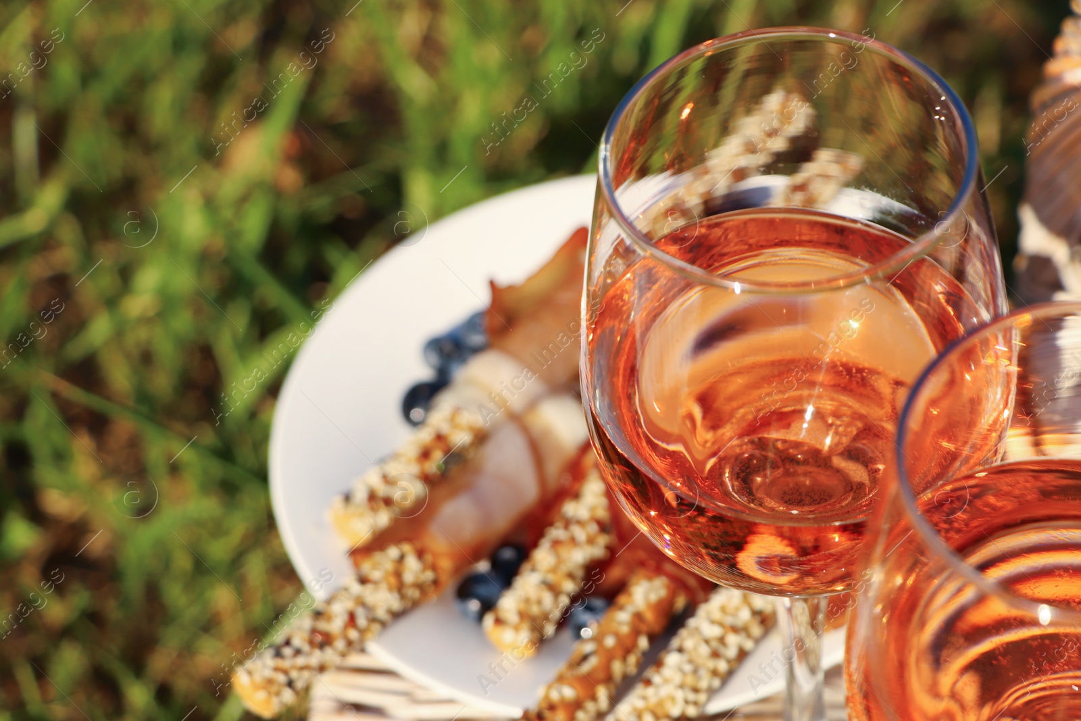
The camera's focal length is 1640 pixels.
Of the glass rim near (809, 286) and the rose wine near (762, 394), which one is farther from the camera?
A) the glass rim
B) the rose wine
B)
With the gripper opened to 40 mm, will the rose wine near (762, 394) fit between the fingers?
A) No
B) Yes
A)
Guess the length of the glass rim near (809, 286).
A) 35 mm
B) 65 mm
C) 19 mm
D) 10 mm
B)
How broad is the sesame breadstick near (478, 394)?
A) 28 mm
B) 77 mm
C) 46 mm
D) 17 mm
D)
